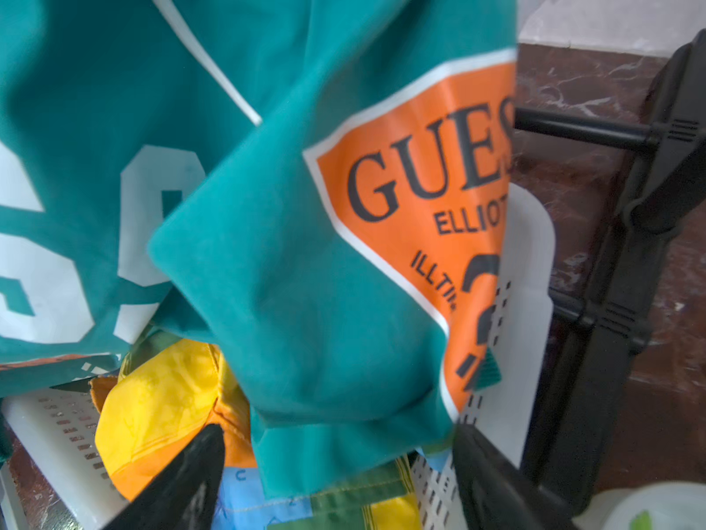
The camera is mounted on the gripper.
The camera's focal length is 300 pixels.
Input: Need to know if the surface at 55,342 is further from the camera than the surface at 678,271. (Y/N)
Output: N
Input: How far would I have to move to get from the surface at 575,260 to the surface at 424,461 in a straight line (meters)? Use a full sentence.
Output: As the crow flies, the surface at 575,260 to the surface at 424,461 is 0.199 meters.
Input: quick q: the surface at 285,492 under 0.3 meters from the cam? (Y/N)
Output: Y
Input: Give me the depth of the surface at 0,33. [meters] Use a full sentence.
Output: The estimated depth of the surface at 0,33 from the camera is 0.059 meters.
